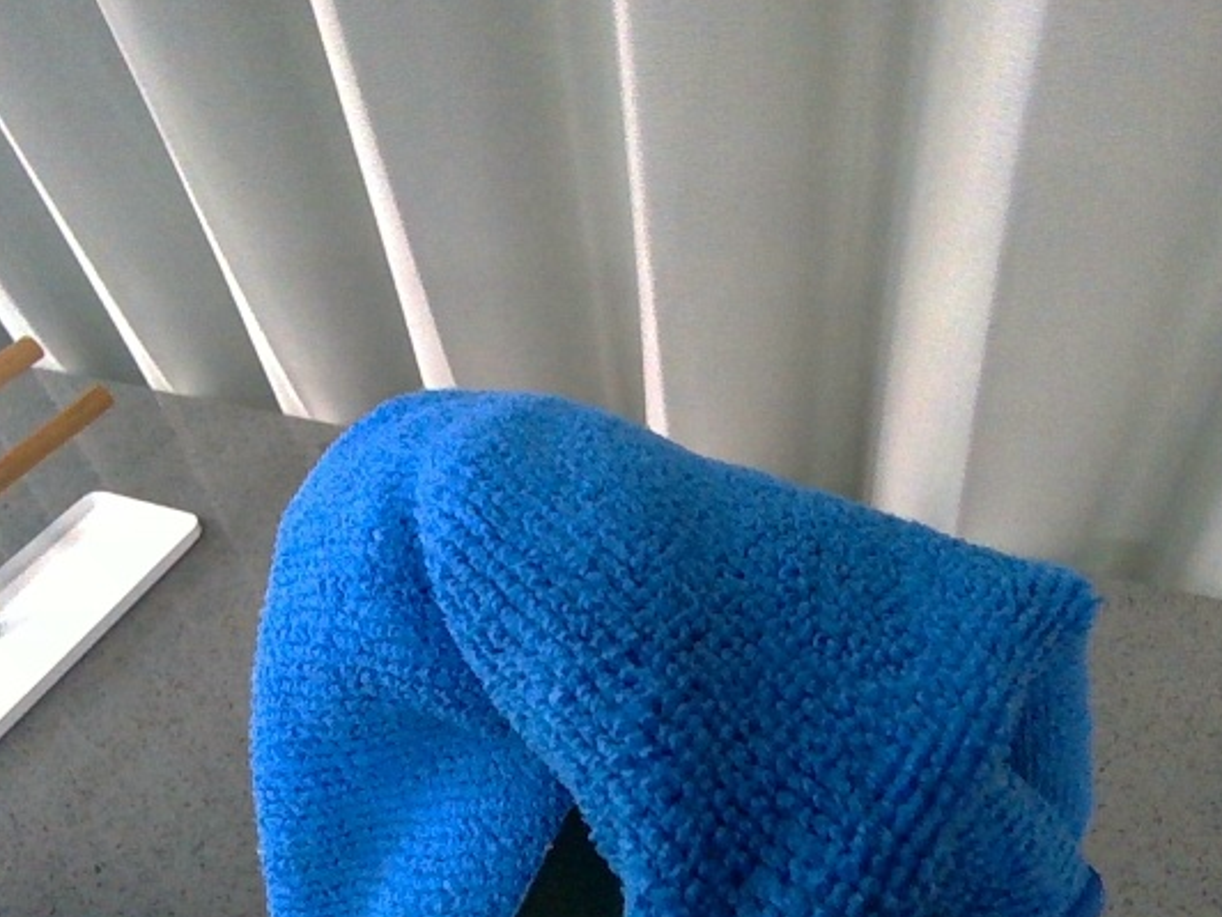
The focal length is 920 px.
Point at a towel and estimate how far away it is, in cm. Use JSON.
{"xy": [676, 688], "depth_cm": 7.1}
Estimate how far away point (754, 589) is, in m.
0.078
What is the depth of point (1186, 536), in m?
0.468
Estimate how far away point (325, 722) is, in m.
0.106
